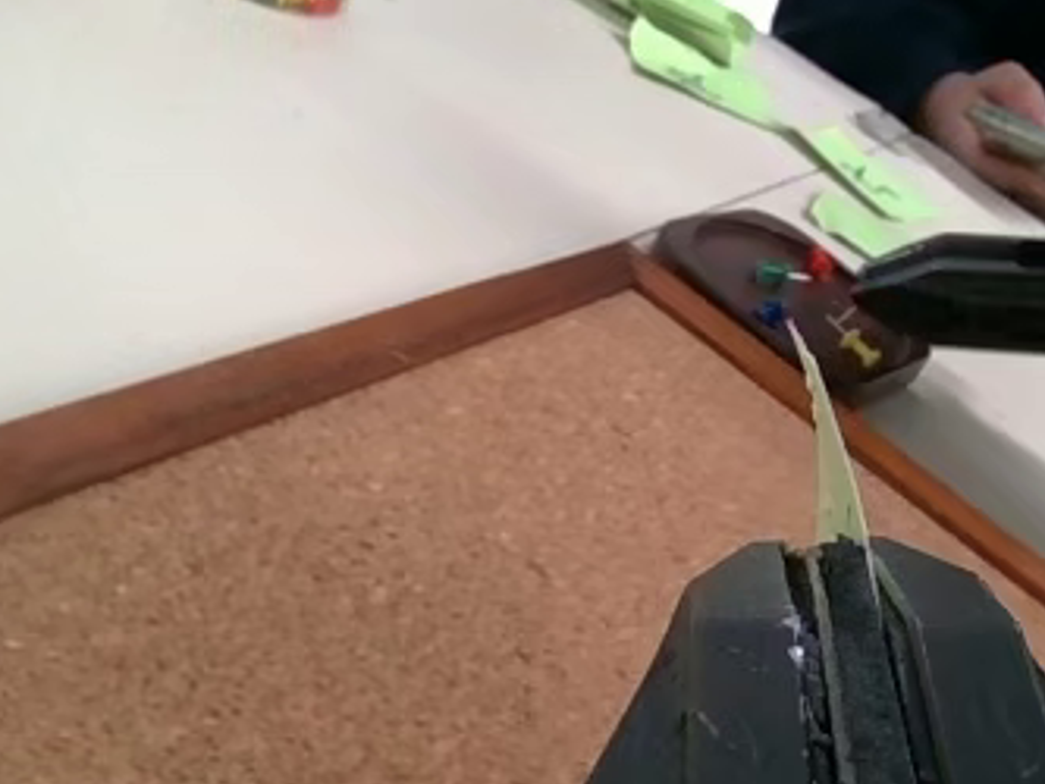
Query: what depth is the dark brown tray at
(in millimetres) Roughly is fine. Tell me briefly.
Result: Looking through the camera, the dark brown tray is about 416 mm away.
